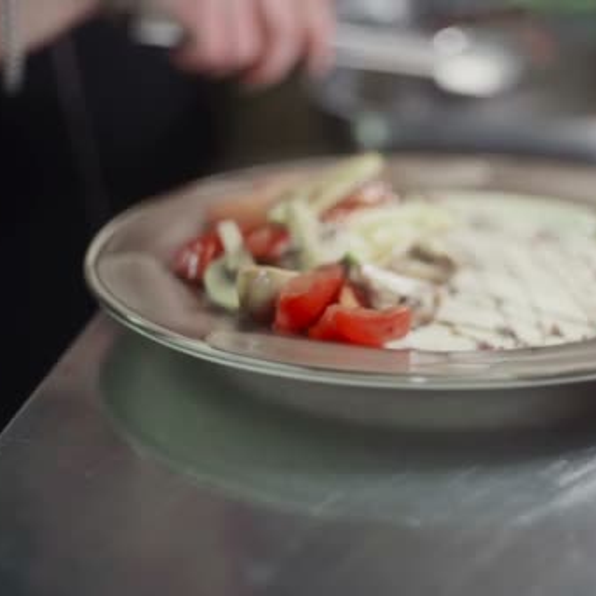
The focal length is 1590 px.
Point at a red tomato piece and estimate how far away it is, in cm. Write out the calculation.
Position in the image: (372, 325)
Endpoints: (335, 325), (412, 323)
Span in the image = sqrt((412 - 335)^2 + (325 - 323)^2) = 77 px
Actual span ≈ 3.0 cm
Depth = focal length * actual span / span in the image = 1590 * 3.0 / 77 = 61.9 cm
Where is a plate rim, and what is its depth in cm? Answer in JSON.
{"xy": [413, 377], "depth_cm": 57.5}
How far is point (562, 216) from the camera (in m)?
0.80
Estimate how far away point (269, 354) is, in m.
0.59
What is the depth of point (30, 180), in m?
0.91
